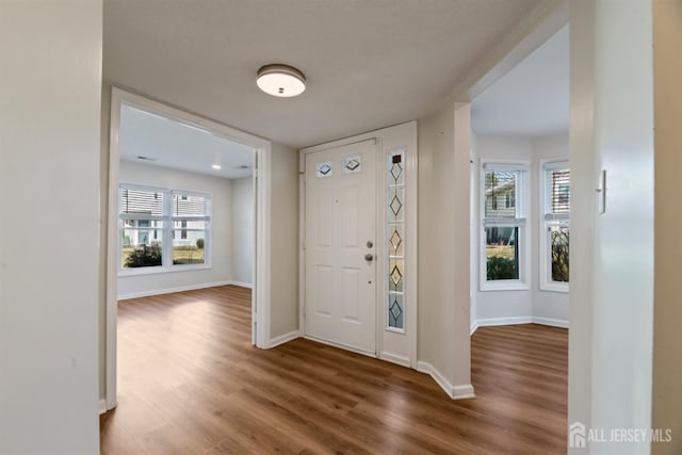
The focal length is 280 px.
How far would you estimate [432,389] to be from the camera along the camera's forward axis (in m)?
2.24

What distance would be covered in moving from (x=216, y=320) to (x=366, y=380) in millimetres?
2622

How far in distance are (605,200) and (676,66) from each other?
1.18ft

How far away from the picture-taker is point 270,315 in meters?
3.12

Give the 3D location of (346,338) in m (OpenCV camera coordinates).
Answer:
(0.07, 1.24, 3.10)

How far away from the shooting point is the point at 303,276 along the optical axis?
3.48 meters

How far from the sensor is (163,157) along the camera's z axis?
4844mm

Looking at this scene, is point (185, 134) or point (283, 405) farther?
point (185, 134)

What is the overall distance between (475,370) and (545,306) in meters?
2.01

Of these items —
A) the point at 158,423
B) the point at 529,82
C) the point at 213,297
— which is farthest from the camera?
the point at 213,297

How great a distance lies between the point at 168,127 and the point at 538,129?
4.57 meters

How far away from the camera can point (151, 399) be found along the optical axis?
6.84ft

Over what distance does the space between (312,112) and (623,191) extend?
2.21 m

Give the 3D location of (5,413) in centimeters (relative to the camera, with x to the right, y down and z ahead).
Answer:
(-72, 40, 60)

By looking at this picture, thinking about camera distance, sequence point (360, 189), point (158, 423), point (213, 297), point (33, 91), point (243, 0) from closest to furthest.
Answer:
point (33, 91), point (243, 0), point (158, 423), point (360, 189), point (213, 297)

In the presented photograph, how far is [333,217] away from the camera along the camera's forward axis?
10.7 ft

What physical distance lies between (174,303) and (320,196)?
366 centimetres

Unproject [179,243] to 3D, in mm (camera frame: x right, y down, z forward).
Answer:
(-3603, 357, 6188)

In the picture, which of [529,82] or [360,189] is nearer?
[529,82]

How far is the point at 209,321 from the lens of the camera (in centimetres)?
400

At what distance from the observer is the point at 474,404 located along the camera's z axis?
2035mm

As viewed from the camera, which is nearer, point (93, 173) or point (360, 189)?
point (93, 173)

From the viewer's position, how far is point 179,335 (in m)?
3.43
